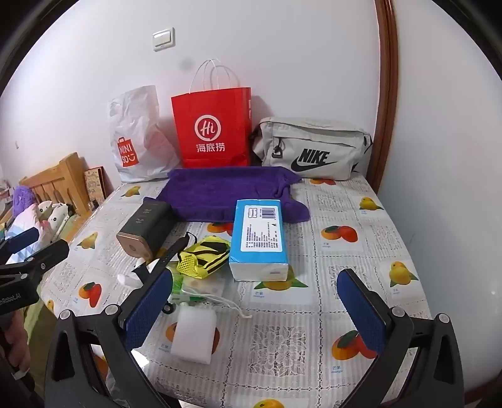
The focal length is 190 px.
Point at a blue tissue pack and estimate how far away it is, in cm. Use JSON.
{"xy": [259, 257], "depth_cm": 28.5}
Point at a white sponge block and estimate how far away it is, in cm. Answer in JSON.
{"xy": [194, 335], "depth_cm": 21.4}
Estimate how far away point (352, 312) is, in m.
0.082
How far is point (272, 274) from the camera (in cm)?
29.6
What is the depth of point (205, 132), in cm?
54.7
